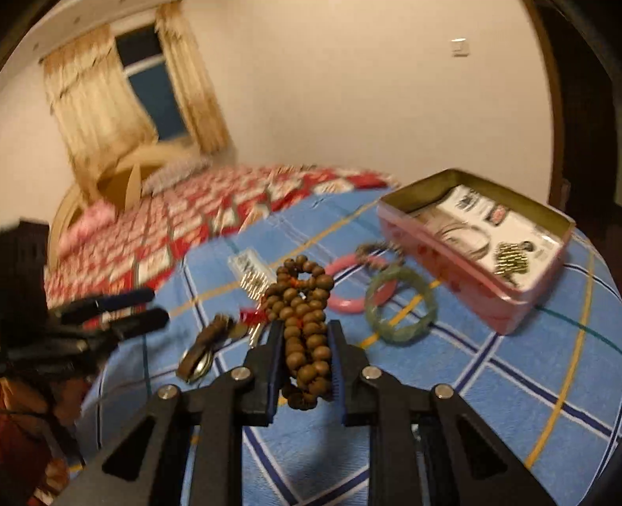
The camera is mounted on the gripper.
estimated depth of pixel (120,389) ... 16 cm
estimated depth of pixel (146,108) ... 152 cm
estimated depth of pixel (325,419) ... 13 cm
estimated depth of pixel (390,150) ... 137 cm
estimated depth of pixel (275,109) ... 193 cm
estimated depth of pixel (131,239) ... 66 cm
